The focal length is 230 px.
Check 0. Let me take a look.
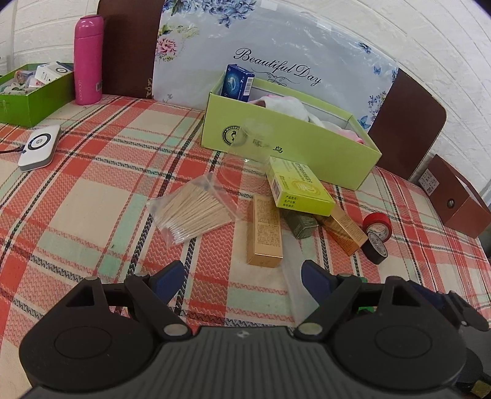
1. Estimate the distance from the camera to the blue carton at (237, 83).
33.9 centimetres
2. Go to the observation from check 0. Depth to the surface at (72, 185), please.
22.3 centimetres
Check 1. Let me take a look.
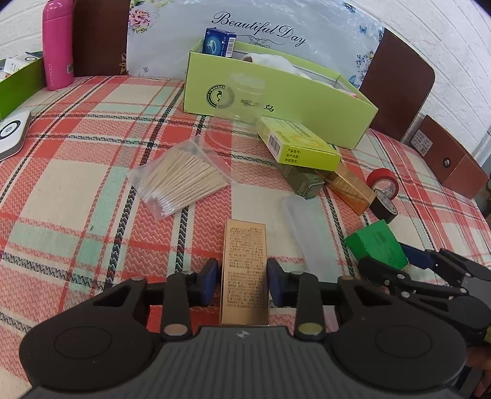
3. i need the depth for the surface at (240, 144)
27.2 centimetres
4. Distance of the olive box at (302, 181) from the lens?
23.3 centimetres
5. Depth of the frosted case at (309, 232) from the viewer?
21.3 centimetres
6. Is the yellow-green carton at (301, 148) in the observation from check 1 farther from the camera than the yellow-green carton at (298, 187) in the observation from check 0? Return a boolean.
false
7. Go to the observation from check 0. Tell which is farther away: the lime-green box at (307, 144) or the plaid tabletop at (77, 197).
the lime-green box
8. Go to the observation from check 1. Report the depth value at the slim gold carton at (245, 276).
13.7 centimetres
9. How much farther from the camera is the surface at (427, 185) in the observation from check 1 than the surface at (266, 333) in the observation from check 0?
32.1 centimetres
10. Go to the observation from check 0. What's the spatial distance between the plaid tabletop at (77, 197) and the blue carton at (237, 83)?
29.6 centimetres
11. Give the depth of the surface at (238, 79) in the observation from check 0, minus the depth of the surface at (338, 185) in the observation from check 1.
8.0 centimetres
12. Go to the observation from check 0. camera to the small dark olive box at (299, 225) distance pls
26.1 centimetres
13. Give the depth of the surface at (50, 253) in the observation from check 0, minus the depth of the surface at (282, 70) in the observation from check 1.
-10.4 centimetres
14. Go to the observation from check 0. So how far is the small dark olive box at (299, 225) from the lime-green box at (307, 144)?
13.0 centimetres
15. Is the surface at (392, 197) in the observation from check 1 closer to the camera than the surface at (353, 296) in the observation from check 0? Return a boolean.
false
